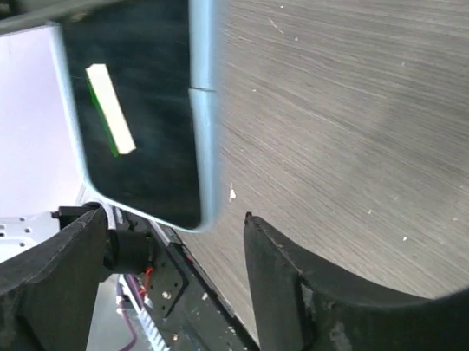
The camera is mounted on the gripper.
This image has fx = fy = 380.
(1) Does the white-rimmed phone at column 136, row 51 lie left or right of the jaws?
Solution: left
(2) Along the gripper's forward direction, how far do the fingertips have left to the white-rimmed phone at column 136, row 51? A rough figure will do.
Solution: around 4 cm
